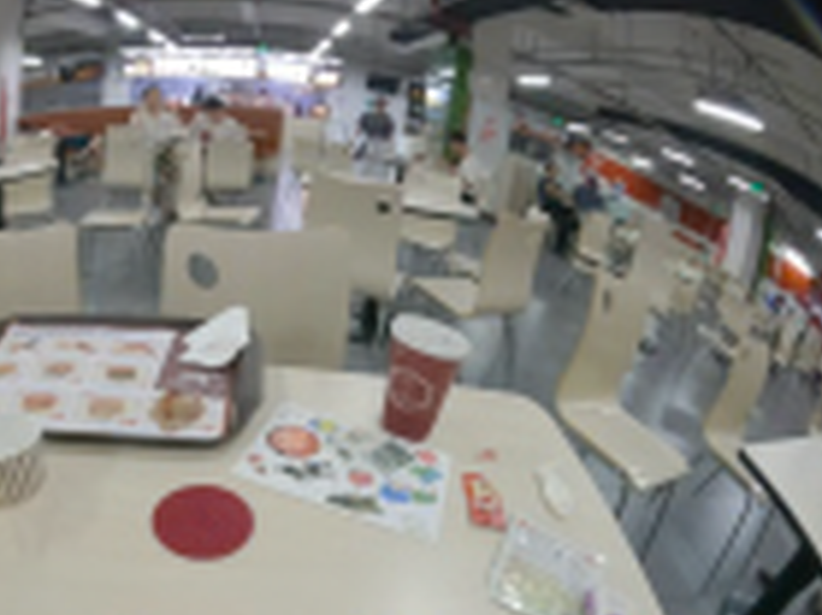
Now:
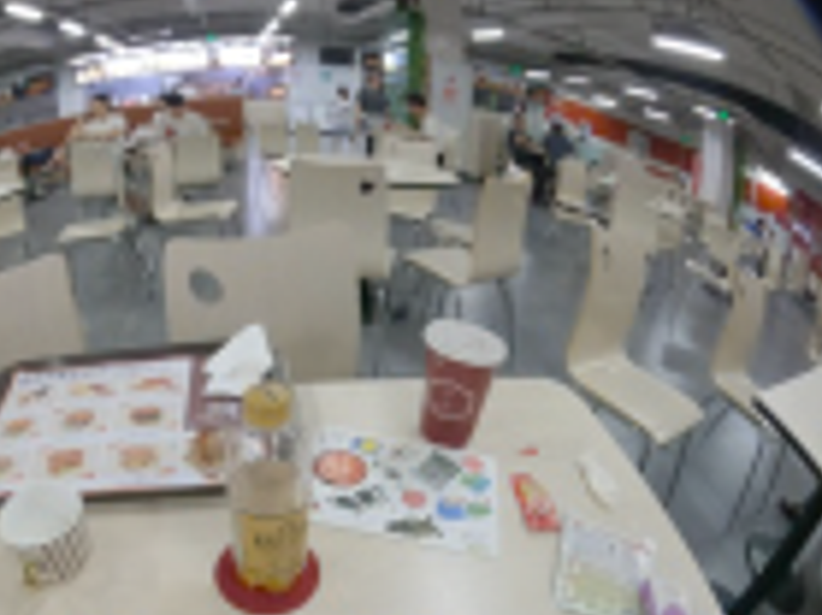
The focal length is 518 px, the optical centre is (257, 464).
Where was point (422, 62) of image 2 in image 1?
[465, 99]
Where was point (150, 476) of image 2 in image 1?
[113, 424]
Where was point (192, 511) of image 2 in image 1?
[144, 457]
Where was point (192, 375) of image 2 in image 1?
[172, 345]
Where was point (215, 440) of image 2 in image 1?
[181, 402]
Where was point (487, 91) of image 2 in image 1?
[527, 138]
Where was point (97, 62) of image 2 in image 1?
[147, 57]
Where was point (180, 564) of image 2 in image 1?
[123, 501]
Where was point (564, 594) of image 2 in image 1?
[499, 588]
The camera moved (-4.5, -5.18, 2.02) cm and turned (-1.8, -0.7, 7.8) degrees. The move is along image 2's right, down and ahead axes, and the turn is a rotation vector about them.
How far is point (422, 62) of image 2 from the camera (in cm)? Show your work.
In image 1: (465, 99)
Lens distortion: too large to triangulate
Depth ≈ 472.3 cm
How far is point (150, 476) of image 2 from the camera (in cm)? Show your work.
In image 1: (113, 424)
Lens distortion: small
Corrected for the turn = (113, 424) rotated by (1.8, 0.7, -7.8) degrees = (114, 427)
Shift in y = 427 − 476 = -49 px
Pixels from centre = 427 − 464 = -37 px
Depth = (focal length × move down − pixels from centre × move ahead) ÷ shift = (518 × (-5.18) − (-37) × 2.02) ÷ (-49) = (-2683.24 − (-74.74)) ÷ (-49) = -2608.5 ÷ (-49) = 53.2 cm
